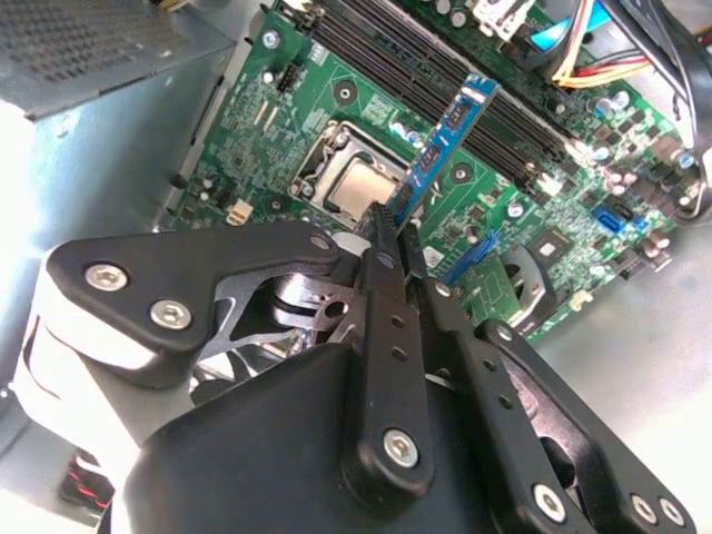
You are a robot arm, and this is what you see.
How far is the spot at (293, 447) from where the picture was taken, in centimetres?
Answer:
That's 6.6 centimeters.
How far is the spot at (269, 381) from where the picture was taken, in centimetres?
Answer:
That's 7.5 centimeters.
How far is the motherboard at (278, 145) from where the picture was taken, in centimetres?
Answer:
That's 23.7 centimeters.
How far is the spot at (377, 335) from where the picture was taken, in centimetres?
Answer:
That's 8.8 centimeters.
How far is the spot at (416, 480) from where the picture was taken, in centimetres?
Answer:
That's 6.2 centimeters.
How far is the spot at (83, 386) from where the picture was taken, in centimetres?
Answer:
That's 7.0 centimeters.
